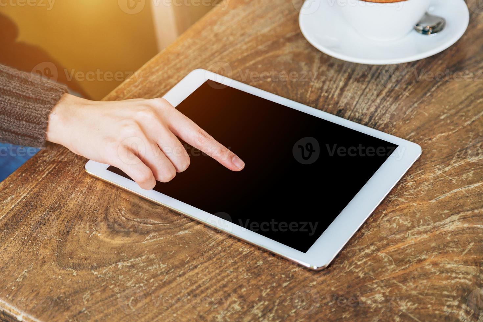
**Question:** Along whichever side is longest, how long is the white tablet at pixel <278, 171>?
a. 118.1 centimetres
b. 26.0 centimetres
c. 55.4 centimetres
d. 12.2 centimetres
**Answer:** b.

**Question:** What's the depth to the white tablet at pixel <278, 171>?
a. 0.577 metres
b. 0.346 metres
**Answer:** a.

